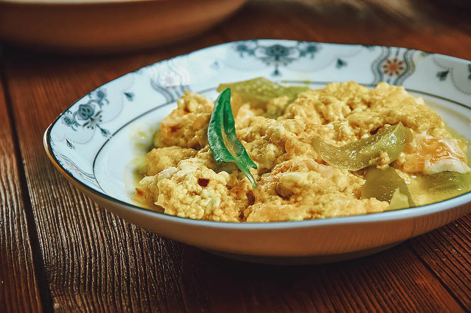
depth reading for the green pepper slice at (365,148): 14.0 in
depth reading for the spot at (128,179): 15.1 in
depth reading for the spot at (285,199): 12.8 in
depth reading for the spot at (396,79): 17.8 in
depth reading for the spot at (227,212): 12.9 in
the spot at (128,179) distance from the green pepper slice at (365,148): 5.0 in
the spot at (285,199)–the spot at (227,212) distance: 1.1 in
